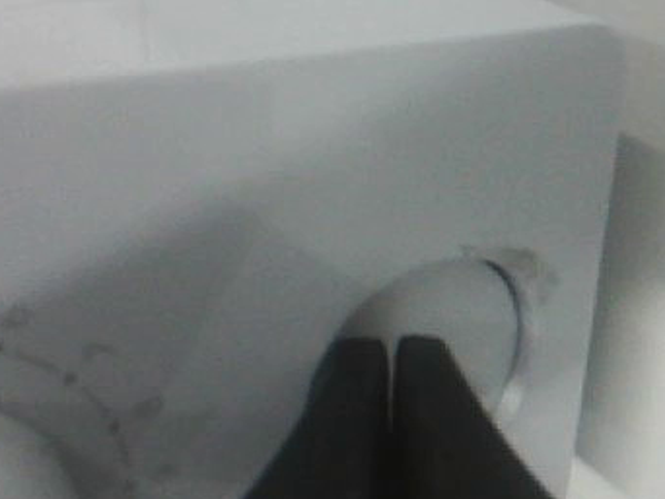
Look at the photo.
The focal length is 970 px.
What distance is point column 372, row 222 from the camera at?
about 11.0 cm
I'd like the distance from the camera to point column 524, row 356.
about 13.2 cm
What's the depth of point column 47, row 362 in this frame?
about 9.7 cm
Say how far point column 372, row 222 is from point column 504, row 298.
about 2.5 cm
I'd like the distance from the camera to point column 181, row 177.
about 9.7 cm
